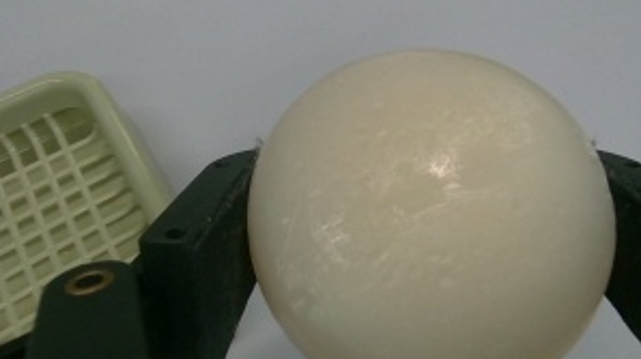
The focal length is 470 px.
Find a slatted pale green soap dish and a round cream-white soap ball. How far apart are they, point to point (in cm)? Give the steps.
Slatted pale green soap dish: pixel (41, 194), depth ≈ 17.6 cm
Round cream-white soap ball: pixel (431, 207), depth ≈ 7.0 cm
Offset across the image ≈ 13.4 cm
Depth offset = 17.6 - 7.0 = 10.6 cm
Distance = √(offset across the image² + depth offset²) = √(13.4² + 10.6²) = 17.1 cm
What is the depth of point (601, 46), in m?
0.25
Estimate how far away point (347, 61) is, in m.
0.24
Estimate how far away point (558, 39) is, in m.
0.25
